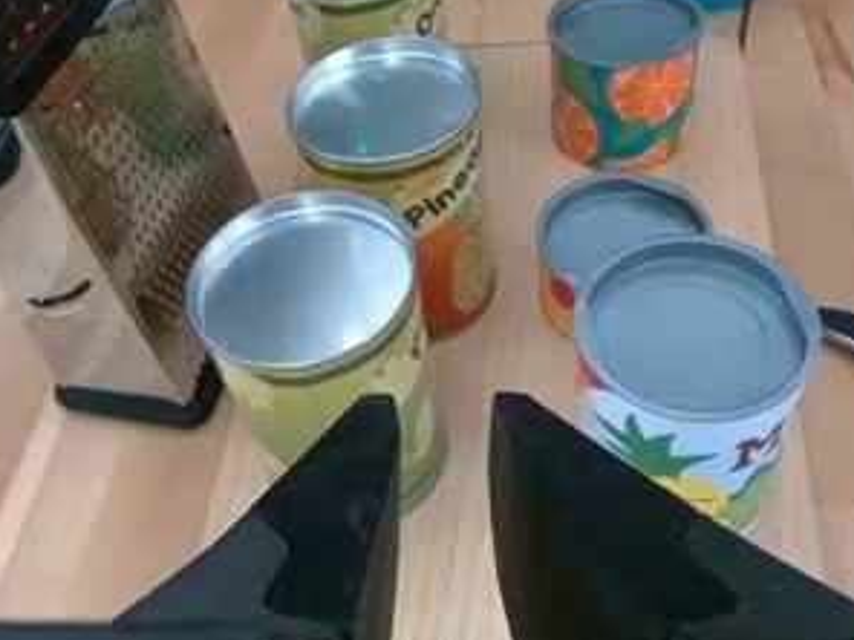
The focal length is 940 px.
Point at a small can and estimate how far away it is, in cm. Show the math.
Pixel: (699, 315)
Edges: (578, 332), (793, 405)
Size in the image = √((793 − 578)² + (405 − 332)²) = 227 px
True size ≈ 5.8 cm
Depth = focal length × true size ÷ size in the image = 940 × 5.8 ÷ 227 = 24.0 cm
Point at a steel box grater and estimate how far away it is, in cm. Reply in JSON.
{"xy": [7, 7], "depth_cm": 29.3}
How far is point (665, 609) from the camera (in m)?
0.060
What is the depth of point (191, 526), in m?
0.384
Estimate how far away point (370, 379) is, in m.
0.263
